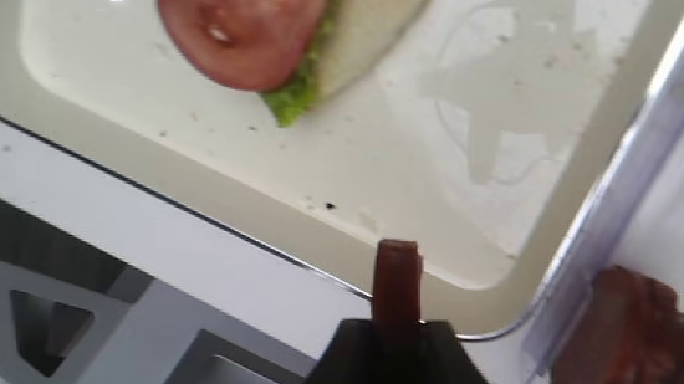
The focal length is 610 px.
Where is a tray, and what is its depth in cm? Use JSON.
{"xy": [466, 150], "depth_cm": 23.9}
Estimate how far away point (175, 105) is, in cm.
26.1
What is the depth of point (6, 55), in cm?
26.2
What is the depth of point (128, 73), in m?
0.261
